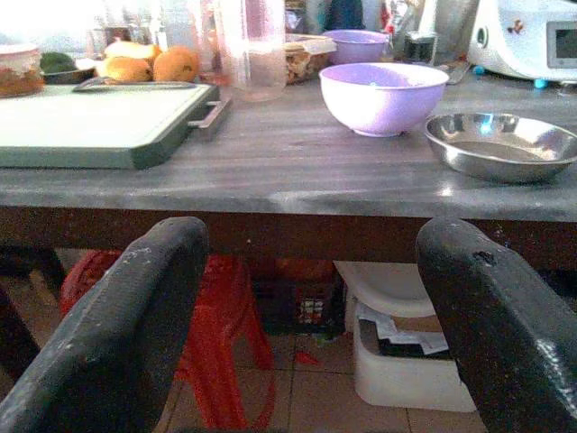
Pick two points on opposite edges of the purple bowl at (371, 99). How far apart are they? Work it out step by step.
Actual size ≈ 12.1 cm
Endpoints: (324, 99), (439, 99)
Size in pixels = 439 - 324 = 115 px
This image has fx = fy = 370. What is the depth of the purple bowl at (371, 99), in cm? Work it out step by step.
Depth = focal length × actual size / size in pixels = 370 × 12.1 / 115 = 38.9 cm
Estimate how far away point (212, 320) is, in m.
0.56
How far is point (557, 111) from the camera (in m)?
0.50
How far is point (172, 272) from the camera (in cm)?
7.4
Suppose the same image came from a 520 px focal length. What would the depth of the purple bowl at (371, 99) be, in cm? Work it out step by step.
Depth = focal length × actual size / size in pixels = 520 × 12.1 / 115 = 54.7 cm
